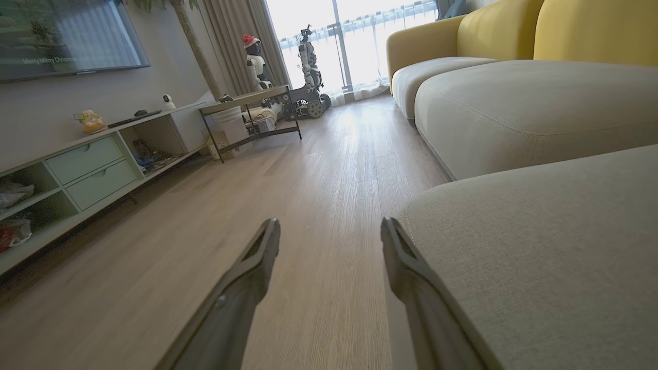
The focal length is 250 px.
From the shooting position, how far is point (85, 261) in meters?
1.163

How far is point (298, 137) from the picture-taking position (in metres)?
2.278

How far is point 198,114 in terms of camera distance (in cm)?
211.9

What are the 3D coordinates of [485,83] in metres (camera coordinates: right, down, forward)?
(0.499, -0.322, 0.799)

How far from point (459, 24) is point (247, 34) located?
7.834 ft

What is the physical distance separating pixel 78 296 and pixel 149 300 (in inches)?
14.79

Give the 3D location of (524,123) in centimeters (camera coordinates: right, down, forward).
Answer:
(39.4, -12.3, 50.4)

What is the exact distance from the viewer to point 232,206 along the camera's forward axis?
1307 mm

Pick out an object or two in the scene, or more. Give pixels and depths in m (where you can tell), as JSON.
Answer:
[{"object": "low TV cabinet", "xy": [92, 164], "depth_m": 1.346}, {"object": "yellow sofa", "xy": [493, 36], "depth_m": 1.533}, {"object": "seat", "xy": [539, 246], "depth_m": 0.206}, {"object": "side table", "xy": [266, 94]}]

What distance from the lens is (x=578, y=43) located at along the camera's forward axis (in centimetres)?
91.2

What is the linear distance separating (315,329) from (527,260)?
504 mm

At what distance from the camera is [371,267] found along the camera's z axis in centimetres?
70.7

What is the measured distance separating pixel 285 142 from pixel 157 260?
145.4 cm

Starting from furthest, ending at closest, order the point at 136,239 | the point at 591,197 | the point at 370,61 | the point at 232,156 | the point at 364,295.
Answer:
the point at 370,61 > the point at 232,156 > the point at 136,239 > the point at 364,295 > the point at 591,197

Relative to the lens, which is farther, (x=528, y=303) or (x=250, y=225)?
(x=250, y=225)

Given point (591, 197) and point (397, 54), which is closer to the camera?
point (591, 197)

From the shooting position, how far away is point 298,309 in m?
0.642

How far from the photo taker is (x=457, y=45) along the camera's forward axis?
2173mm
